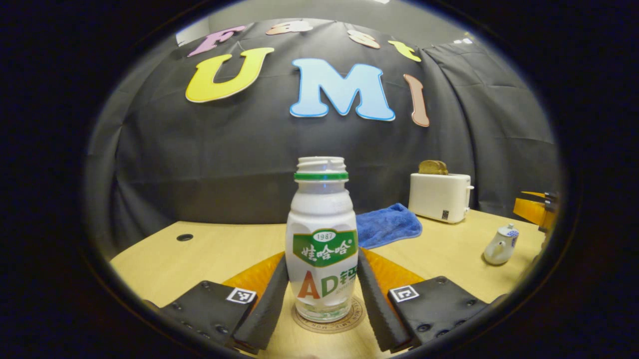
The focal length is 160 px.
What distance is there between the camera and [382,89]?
0.533 meters

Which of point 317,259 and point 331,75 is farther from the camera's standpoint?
point 331,75

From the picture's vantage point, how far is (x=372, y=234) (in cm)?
37.6

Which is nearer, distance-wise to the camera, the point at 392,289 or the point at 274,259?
the point at 392,289

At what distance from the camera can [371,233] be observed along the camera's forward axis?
14.87 inches

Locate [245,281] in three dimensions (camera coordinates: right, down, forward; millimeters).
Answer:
(-50, 72, 76)

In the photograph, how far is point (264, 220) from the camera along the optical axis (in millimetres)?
487

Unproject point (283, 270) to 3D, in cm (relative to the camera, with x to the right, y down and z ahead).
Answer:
(-3.0, 7.4, 10.2)

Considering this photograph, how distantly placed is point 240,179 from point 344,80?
55.6 centimetres

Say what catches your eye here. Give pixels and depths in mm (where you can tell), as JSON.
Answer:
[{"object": "water bottle", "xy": [322, 244]}, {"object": "teapot", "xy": [499, 244]}, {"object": "wooden table", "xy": [199, 254]}, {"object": "coaster", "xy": [354, 316]}, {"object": "white toaster", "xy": [439, 197], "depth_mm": 442}, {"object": "blue cloth", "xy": [387, 224], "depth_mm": 400}]

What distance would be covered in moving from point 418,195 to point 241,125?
68.8 centimetres

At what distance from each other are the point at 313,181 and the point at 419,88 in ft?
2.967

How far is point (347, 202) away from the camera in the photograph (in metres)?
0.105

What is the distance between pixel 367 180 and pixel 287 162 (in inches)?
10.70

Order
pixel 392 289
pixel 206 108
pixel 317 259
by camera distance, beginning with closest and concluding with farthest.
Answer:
pixel 392 289 < pixel 317 259 < pixel 206 108

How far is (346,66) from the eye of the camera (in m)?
0.503

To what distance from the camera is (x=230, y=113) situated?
43.7cm

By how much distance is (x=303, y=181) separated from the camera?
0.101 m
